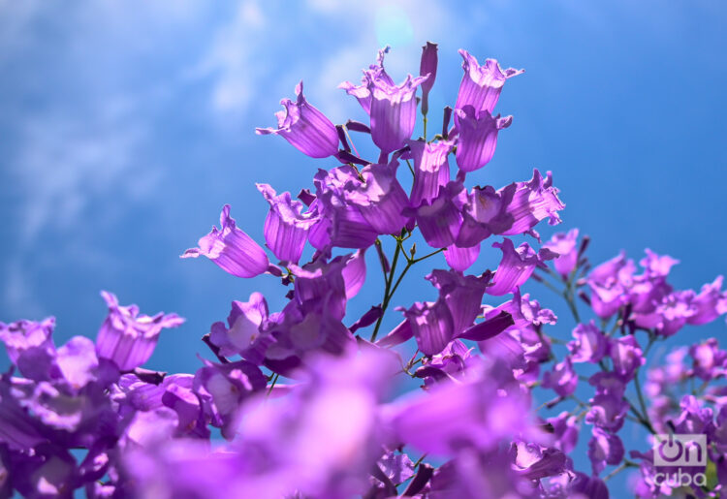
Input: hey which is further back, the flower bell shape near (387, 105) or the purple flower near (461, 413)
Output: The flower bell shape.
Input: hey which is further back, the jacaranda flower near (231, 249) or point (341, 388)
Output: The jacaranda flower near (231, 249).
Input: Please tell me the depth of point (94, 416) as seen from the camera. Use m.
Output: 0.254 meters.
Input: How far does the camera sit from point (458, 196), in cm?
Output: 30.3 centimeters.
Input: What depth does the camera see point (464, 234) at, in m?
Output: 0.302 meters.
